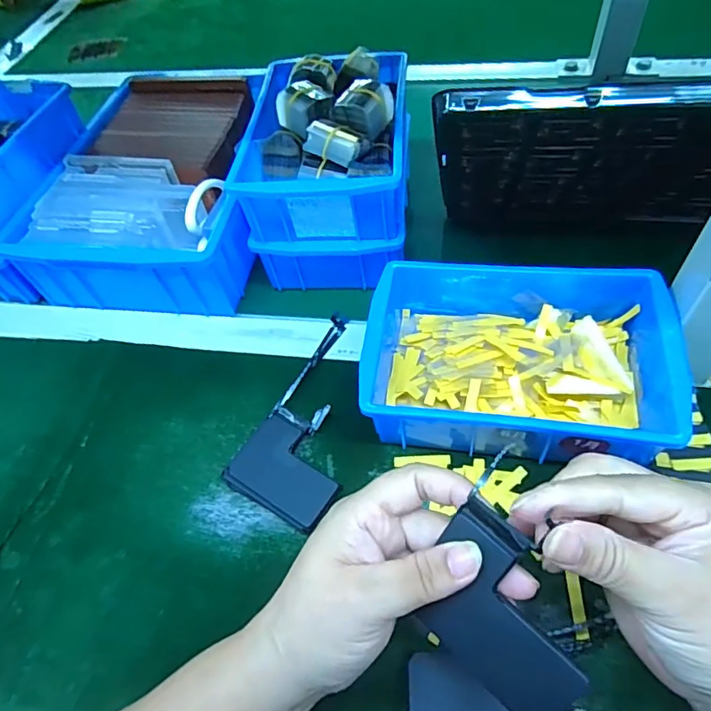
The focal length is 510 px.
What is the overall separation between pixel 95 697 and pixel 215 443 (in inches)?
6.64

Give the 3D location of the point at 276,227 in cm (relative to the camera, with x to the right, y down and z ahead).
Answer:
(-6.4, -10.5, 41.9)

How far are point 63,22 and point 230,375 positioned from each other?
0.925m

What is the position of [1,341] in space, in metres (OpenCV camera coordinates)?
(-0.328, -0.014, 0.482)

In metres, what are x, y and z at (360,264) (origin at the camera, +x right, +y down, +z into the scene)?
(0.005, -0.080, 0.449)

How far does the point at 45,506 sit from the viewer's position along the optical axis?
0.384 meters

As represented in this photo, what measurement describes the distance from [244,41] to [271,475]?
2.394ft

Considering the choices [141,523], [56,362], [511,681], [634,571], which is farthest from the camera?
[56,362]

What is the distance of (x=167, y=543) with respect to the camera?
0.357 metres

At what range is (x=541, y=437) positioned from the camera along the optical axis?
0.326m

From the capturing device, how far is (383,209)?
0.394 metres

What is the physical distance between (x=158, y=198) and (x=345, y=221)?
0.586ft

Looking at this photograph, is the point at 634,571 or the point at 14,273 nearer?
the point at 634,571

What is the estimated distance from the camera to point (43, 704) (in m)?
0.311

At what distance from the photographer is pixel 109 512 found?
0.376m

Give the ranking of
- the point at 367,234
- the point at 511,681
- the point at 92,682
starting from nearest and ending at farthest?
1. the point at 511,681
2. the point at 92,682
3. the point at 367,234

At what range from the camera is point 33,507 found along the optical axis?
38.4cm

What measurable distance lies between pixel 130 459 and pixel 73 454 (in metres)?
0.049

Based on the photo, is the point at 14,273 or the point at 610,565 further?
the point at 14,273

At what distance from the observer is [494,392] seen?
0.367 metres

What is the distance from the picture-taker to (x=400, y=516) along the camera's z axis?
24.0cm

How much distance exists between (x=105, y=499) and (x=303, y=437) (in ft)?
0.493

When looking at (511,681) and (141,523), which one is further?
(141,523)
